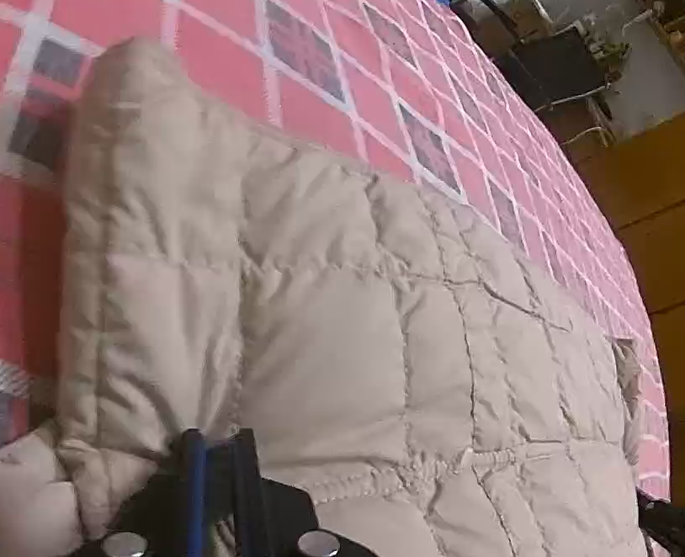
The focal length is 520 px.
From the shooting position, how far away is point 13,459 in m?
0.089

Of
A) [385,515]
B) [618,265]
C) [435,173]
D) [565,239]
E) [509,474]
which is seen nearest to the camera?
[385,515]

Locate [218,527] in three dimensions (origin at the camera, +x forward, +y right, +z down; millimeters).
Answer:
(103, -25, 56)

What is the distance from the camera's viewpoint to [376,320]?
174 mm

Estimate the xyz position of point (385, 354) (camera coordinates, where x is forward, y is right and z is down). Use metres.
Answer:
(0.171, 0.015, 0.025)

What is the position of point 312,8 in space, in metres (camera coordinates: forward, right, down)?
(0.278, -0.010, -0.159)

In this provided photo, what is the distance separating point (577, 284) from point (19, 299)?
499mm

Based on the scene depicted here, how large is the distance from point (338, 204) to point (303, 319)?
2.00 inches

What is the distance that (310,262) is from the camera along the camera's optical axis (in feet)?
0.539

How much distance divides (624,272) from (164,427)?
0.884 metres

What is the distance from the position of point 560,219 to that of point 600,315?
0.398 feet

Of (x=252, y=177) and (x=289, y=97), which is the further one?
(x=289, y=97)

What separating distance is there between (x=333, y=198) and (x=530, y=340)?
13.5cm

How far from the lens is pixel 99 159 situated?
11.7 centimetres

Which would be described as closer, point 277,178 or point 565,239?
point 277,178

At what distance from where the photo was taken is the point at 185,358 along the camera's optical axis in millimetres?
119

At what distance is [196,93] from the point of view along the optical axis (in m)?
0.147

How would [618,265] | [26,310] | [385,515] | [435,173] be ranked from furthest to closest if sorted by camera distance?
[618,265]
[435,173]
[385,515]
[26,310]

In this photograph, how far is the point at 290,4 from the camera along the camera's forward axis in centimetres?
26.0

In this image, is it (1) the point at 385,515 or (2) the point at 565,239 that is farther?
(2) the point at 565,239

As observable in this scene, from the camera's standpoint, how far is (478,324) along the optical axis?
0.219 meters

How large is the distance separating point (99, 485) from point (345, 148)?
18.4 cm

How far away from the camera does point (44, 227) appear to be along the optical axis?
0.388 feet
